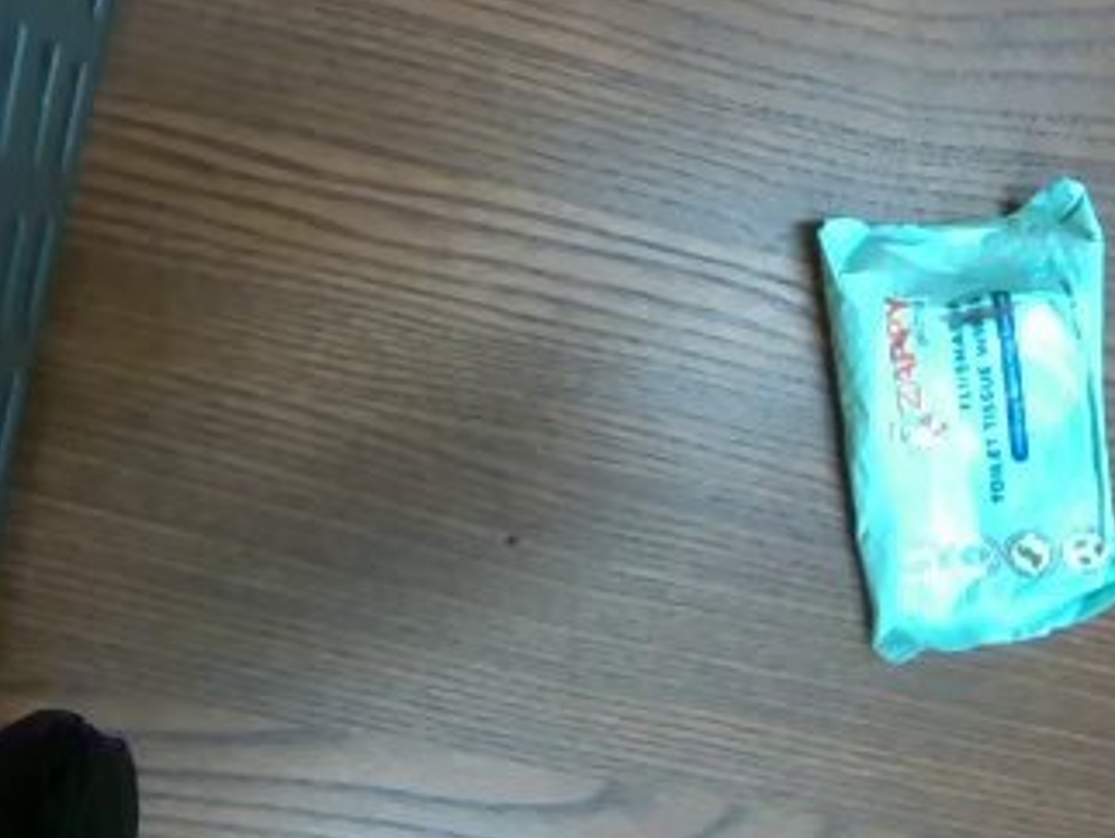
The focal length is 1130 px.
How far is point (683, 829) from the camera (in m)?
0.34
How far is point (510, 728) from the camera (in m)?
0.33
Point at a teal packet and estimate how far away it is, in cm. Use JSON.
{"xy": [967, 299], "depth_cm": 31.0}
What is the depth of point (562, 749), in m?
0.33
